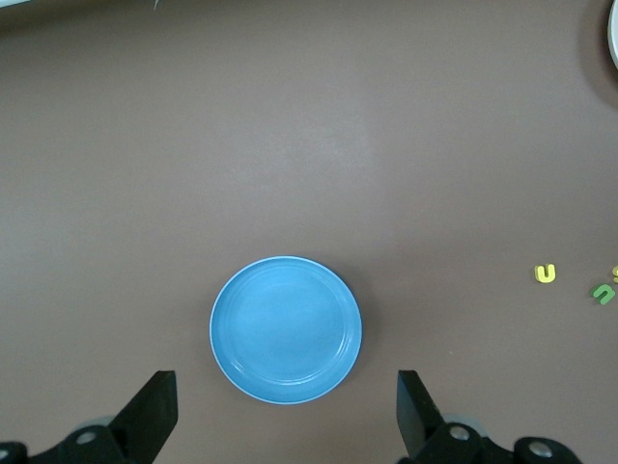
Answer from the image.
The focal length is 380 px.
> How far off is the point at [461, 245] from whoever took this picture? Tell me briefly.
The camera is separated from the point at [461, 245] by 50.3 centimetres.
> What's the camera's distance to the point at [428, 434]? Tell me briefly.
The camera is separated from the point at [428, 434] by 11.2 centimetres.
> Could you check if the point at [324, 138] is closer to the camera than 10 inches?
no
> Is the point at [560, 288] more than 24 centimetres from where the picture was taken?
yes
